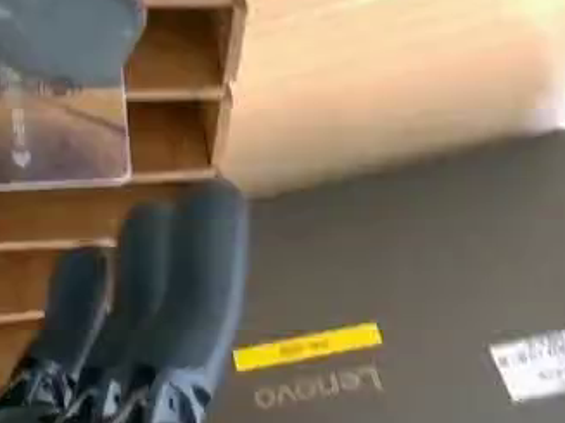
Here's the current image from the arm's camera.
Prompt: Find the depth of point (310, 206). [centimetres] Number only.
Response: 42.4

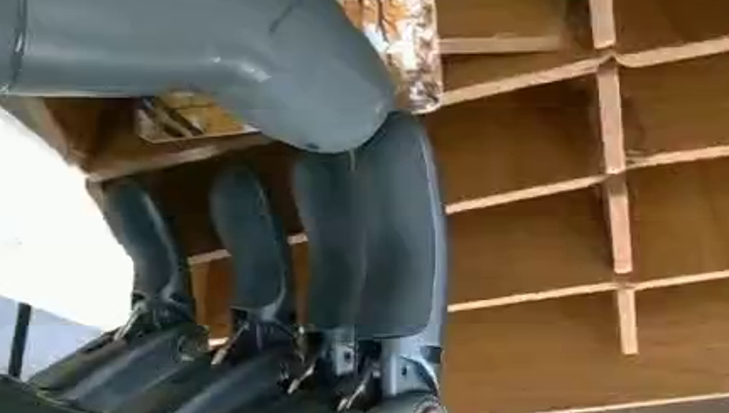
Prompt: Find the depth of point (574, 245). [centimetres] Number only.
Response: 16.1

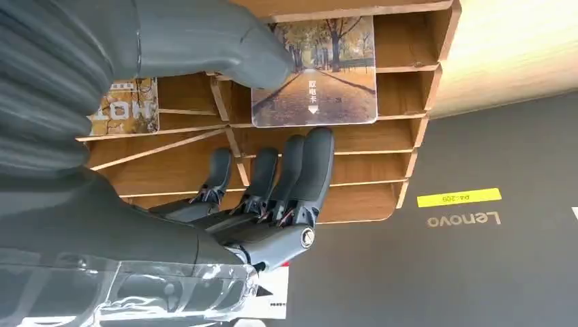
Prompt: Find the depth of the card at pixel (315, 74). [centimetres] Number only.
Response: 11.9

